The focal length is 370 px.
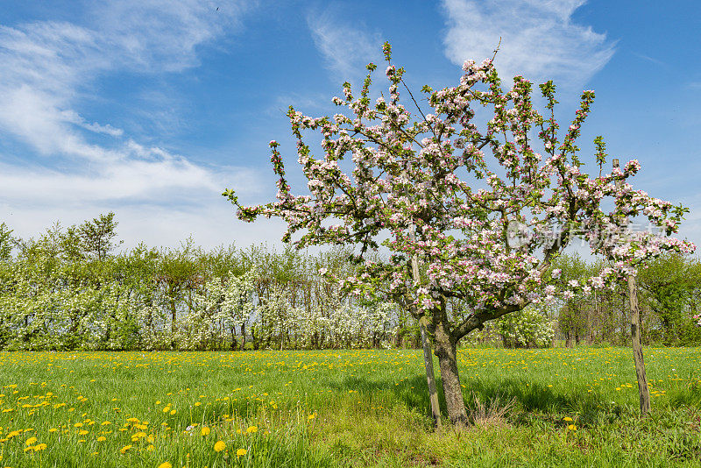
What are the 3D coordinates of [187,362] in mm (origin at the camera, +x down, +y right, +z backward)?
(4340, -5525, -12469)

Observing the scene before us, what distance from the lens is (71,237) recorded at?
30.3 metres

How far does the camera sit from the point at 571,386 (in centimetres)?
819

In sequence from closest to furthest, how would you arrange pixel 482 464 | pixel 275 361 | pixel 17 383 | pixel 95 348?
pixel 482 464, pixel 17 383, pixel 275 361, pixel 95 348

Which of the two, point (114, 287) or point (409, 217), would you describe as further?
point (114, 287)

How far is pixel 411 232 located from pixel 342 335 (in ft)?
74.2

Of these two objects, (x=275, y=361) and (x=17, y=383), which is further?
(x=275, y=361)

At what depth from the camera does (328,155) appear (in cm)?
680

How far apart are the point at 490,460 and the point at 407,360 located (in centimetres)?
905

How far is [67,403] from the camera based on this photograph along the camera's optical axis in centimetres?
645

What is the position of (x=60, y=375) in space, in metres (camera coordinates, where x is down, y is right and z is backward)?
(3.68, -7.56, -9.60)

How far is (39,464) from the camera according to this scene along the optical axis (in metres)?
3.41

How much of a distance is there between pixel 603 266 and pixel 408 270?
309cm

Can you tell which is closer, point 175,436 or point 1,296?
point 175,436

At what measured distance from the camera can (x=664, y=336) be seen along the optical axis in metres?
28.3

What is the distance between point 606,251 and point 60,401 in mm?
9512

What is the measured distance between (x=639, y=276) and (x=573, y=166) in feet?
102

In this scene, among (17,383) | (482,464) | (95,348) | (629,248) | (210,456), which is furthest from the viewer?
(95,348)

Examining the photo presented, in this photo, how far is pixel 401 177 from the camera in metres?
6.95

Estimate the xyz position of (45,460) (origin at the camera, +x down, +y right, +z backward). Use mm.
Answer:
(2137, -2882, -3480)

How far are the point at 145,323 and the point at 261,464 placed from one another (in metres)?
25.6

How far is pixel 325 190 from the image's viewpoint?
6.76 m

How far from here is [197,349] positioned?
25.7m
